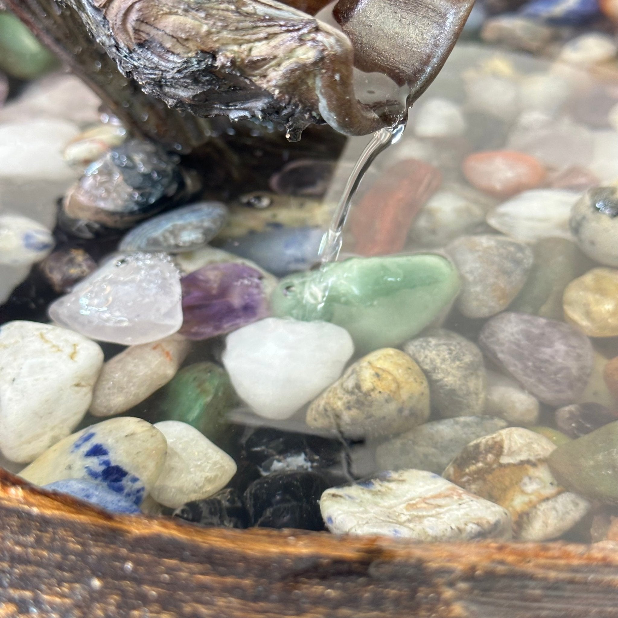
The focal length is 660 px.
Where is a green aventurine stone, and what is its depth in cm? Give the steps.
Pixel: (372, 296)
Edges: (271, 303), (458, 290)
Span in the image = sqrt((458 - 271)^2 + (303 - 290)^2) = 187 px
True span ≈ 3.3 cm
Distance = focal length * true span / span in the image = 660 * 3.3 / 187 = 11.6 cm
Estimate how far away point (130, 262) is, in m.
0.12
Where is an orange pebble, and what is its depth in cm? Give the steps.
Pixel: (392, 207)
Edges: (357, 253), (425, 164)
Span in the image = sqrt((425 - 357)^2 + (253 - 164)^2) = 112 px
True span ≈ 2.3 cm
Distance = focal length * true span / span in the image = 660 * 2.3 / 112 = 13.6 cm
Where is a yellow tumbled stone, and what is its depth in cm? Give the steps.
Pixel: (374, 397)
Edges: (306, 419), (426, 380)
Span in the image = sqrt((426 - 306)^2 + (419 - 380)^2) = 126 px
True span ≈ 2.0 cm
Distance = focal length * true span / span in the image = 660 * 2.0 / 126 = 10.5 cm
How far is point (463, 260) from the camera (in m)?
0.13
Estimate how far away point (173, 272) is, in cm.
12.0
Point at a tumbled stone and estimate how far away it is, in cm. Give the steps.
Pixel: (412, 508)
Edges: (319, 501), (508, 518)
Span in the image = sqrt((508 - 319)^2 + (518 - 501)^2) = 190 px
True span ≈ 2.6 cm
Distance = focal length * true span / span in the image = 660 * 2.6 / 190 = 9.0 cm
